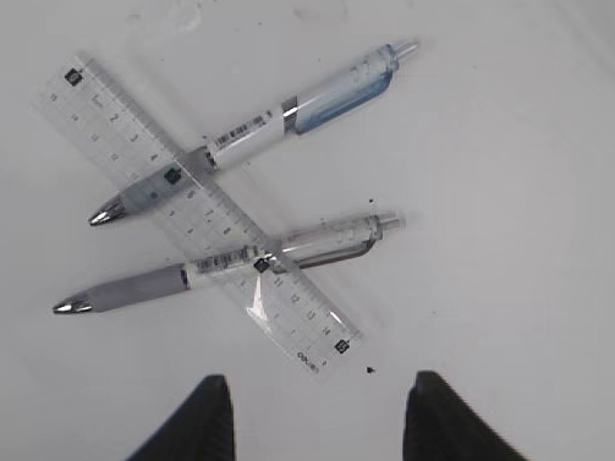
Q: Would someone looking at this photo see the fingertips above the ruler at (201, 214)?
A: No.
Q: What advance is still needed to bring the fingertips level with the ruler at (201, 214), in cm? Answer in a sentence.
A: In the gripper's forward direction, the gap from the tips to the ruler at (201, 214) measures 13.1cm.
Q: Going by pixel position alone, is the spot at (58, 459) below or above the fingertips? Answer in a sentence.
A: In the image, the spot at (58, 459) is below the fingertips.
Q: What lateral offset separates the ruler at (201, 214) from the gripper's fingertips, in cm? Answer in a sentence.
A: The left-right offset of the ruler at (201, 214) with respect to the end effector is 4.5cm left.
